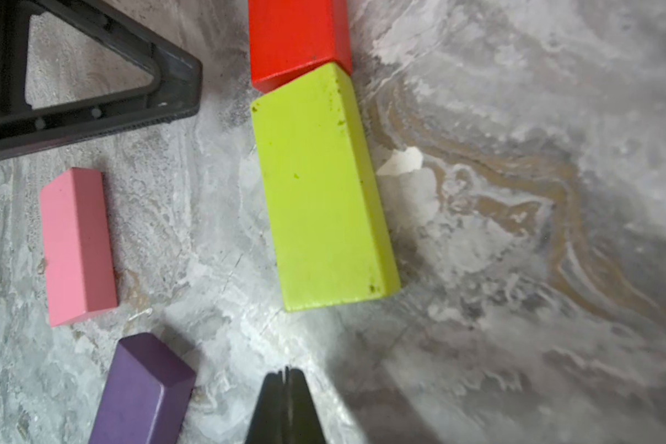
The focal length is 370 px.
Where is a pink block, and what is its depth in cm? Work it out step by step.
Pixel: (78, 254)
Edges: (66, 171), (84, 319)
Apparent size = √((84 − 66)² + (319 − 171)²) = 149 px
Actual size ≈ 6.0 cm
Distance = focal length × actual size ÷ apparent size = 370 × 6.0 ÷ 149 = 14.9 cm
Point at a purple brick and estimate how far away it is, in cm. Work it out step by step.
Pixel: (148, 390)
Edges: (95, 419), (175, 443)
Apparent size = √((175 − 95)² + (443 − 419)²) = 84 px
Actual size ≈ 3.1 cm
Distance = focal length × actual size ÷ apparent size = 370 × 3.1 ÷ 84 = 13.7 cm
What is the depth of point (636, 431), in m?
0.075
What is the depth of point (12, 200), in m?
0.218
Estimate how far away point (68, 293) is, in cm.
15.5
